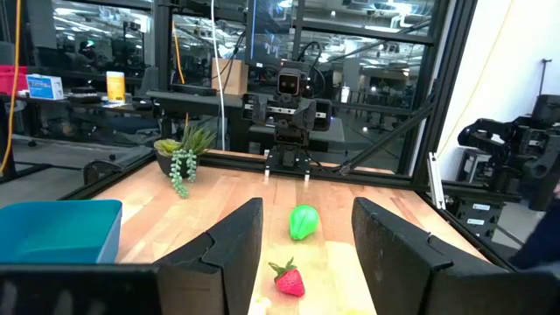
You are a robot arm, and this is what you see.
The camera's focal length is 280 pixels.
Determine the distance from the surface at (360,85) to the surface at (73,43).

3.18 m.

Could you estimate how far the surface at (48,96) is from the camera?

1.83 m.

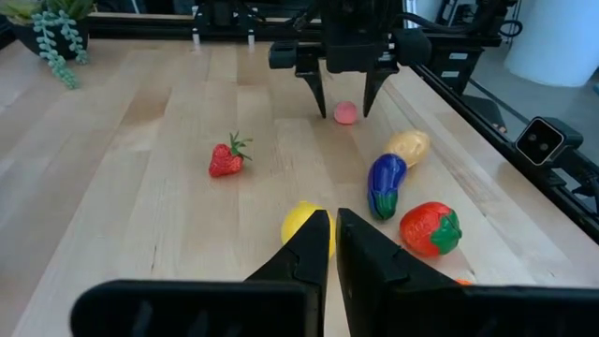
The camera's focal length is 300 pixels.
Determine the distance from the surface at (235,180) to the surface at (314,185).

0.08 m.

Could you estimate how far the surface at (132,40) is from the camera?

0.57 m.

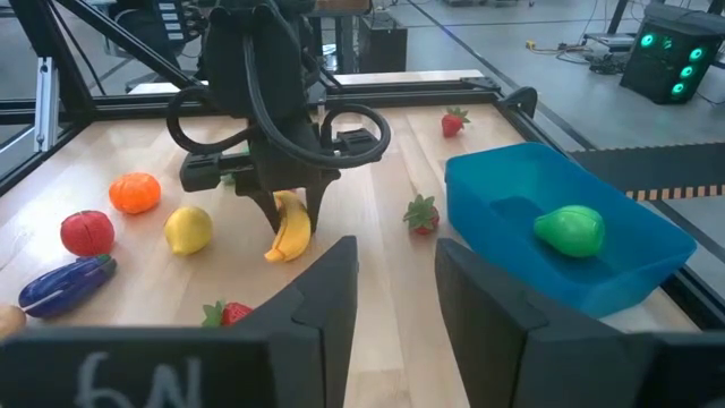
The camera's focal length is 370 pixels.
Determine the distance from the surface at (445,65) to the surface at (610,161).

1.74 m.

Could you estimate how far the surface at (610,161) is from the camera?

2.08 m.

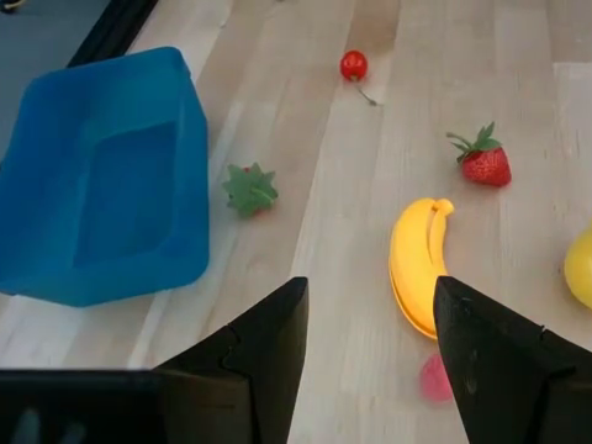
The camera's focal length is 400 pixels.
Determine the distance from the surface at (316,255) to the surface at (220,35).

0.29 m.

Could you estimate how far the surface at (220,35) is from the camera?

0.44 m.

